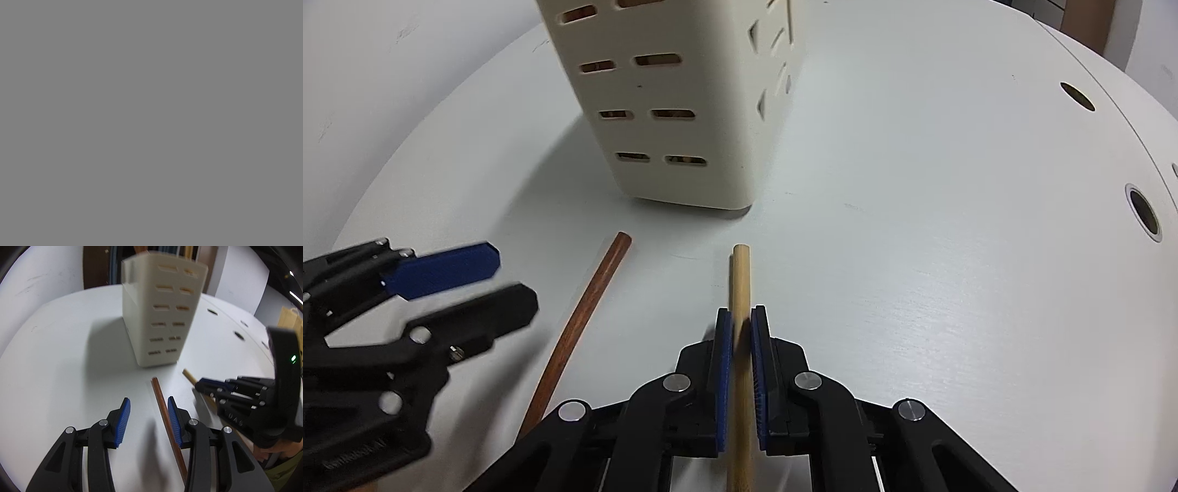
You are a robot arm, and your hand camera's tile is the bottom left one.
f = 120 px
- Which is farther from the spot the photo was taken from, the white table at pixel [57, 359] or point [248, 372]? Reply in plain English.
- Looks like point [248, 372].
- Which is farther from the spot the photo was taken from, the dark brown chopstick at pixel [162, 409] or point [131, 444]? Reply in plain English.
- Looks like the dark brown chopstick at pixel [162, 409].
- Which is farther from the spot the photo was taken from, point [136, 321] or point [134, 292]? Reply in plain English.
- Looks like point [136, 321].
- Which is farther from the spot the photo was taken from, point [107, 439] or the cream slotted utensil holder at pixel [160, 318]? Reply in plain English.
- Looks like the cream slotted utensil holder at pixel [160, 318].
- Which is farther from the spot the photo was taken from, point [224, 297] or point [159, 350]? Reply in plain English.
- Looks like point [224, 297].
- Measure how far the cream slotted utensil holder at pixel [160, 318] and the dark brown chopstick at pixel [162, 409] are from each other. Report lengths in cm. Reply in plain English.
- Estimated: 11.1 centimetres.
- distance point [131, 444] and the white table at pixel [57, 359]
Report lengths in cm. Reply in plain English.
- Just about 21.0 centimetres.
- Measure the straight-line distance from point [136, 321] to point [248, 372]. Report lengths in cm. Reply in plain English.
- roughly 29.9 centimetres
